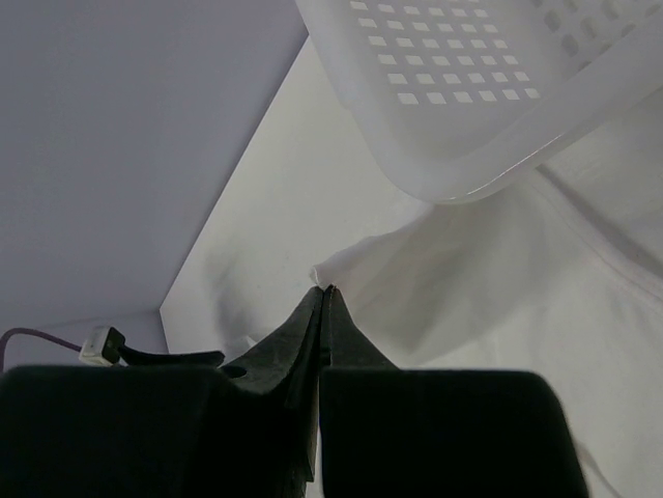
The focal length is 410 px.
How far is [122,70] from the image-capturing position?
326mm

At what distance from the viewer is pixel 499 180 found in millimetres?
113

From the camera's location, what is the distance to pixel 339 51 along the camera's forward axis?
16.1 centimetres

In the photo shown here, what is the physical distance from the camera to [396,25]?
17.3cm

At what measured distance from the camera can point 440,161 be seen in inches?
5.15

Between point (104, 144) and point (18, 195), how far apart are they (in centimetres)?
11.3

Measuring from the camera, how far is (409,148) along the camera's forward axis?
0.139 metres

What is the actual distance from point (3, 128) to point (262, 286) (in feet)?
0.900

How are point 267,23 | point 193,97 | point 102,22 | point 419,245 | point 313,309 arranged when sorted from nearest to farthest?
point 313,309, point 419,245, point 102,22, point 267,23, point 193,97

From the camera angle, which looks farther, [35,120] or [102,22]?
[35,120]

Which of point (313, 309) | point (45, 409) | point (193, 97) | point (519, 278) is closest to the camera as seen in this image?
point (45, 409)

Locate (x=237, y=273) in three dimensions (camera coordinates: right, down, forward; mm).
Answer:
(-131, 34, 521)

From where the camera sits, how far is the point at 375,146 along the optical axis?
0.479 ft

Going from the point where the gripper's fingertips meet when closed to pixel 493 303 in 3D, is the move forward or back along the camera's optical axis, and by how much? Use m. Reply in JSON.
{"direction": "forward", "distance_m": 0.083}

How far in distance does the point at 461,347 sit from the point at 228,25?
0.987ft

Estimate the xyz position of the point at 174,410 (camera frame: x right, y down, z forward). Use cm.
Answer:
(-1.3, 1.3, 3.2)

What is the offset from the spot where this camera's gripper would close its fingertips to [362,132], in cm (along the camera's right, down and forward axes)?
(1.4, -6.1, 0.3)

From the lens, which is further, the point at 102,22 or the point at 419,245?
the point at 102,22

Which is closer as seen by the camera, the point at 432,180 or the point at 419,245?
the point at 432,180

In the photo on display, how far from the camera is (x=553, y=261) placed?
20.3 centimetres

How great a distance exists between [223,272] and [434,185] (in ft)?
1.560

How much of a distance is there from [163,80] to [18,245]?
0.310 metres

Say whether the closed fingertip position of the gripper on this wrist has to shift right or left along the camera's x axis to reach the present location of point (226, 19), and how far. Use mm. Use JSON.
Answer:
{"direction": "left", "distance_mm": 85}

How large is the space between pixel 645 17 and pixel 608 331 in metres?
0.133

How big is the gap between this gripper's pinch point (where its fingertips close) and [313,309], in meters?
0.031

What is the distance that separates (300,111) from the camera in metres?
0.369

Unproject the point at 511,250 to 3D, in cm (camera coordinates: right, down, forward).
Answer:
(9.3, 0.2, 22.0)
